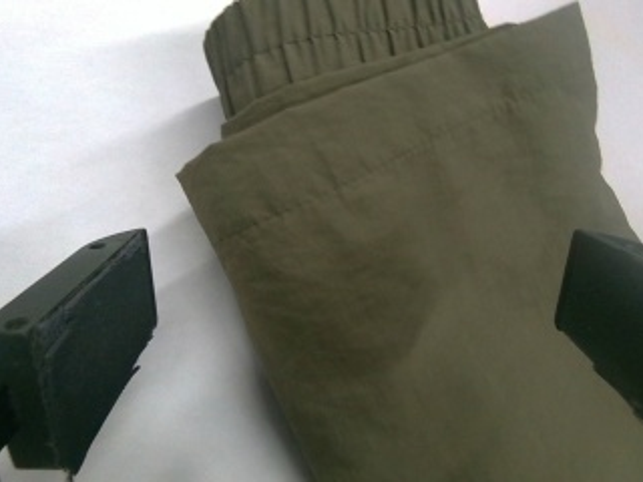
Which of these two is further from the camera: the elastic waistband @ x=346, y=39, the point at x=175, y=55?

the point at x=175, y=55

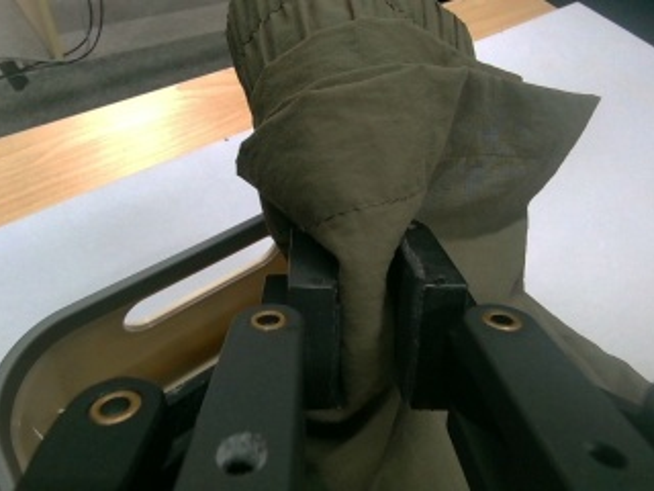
Which of these two is further from the camera: the point at x=5, y=37, the point at x=285, y=299?

the point at x=5, y=37

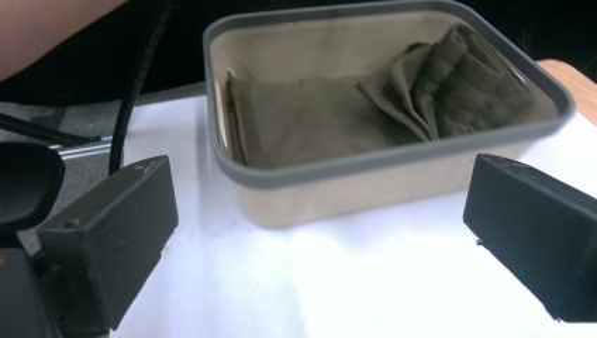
Which of these two is further from the camera: the point at x=430, y=71, the tub @ x=387, y=159?

the point at x=430, y=71

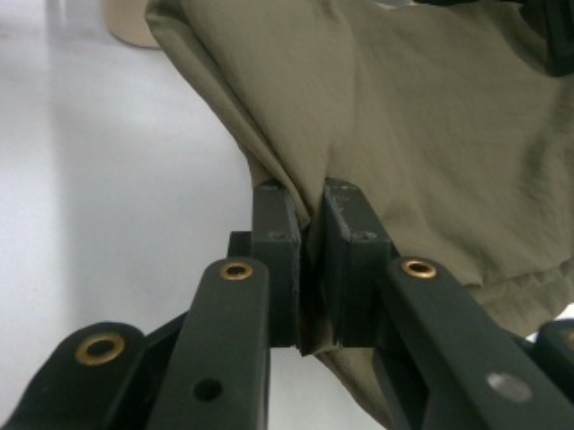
Which of these two is further from the camera: the fabric @ x=470, y=135, the point at x=56, y=135?

the point at x=56, y=135

